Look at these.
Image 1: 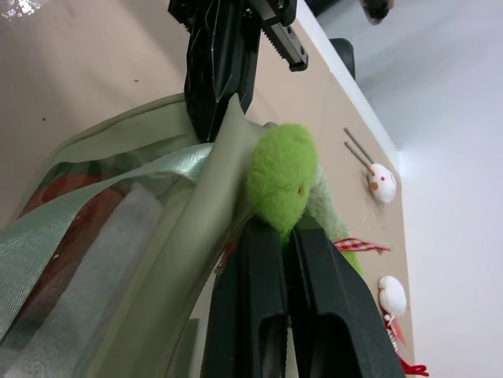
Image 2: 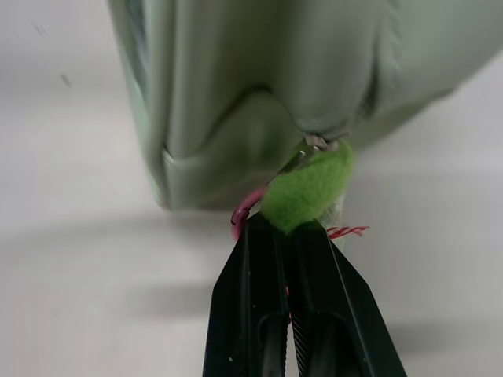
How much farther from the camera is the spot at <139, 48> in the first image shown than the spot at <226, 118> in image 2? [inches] 8.3 inches
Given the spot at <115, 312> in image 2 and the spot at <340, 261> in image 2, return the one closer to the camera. The spot at <340, 261> in image 2
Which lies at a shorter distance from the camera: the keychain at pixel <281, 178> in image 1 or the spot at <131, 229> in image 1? The keychain at pixel <281, 178> in image 1
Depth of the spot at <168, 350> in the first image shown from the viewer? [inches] 2.9 inches
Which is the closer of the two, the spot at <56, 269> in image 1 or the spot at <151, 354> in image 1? The spot at <151, 354> in image 1
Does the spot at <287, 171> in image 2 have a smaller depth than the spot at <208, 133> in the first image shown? Yes
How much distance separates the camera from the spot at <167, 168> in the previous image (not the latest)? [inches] 4.0 inches
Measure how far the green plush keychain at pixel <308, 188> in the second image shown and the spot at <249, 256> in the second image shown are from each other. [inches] 0.8 inches
